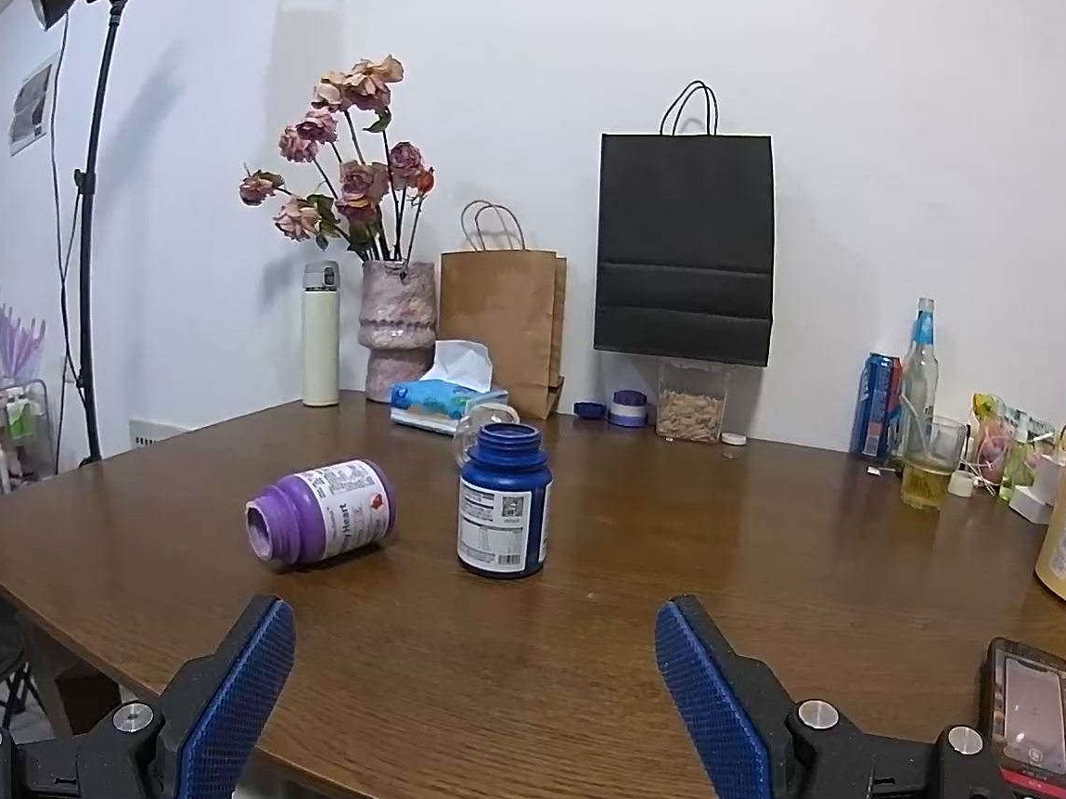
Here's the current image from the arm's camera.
Query: Is a small rightward camera yaw a good way to centre the purple bottle at (327, 512)?
[A] no
[B] yes
Result: A
Query: Suppose a gust pushed the purple bottle at (327, 512) leftward in the camera's view. Would that bring it nearer to the blue bottle at (502, 479) side to side?
[A] no
[B] yes
Result: A
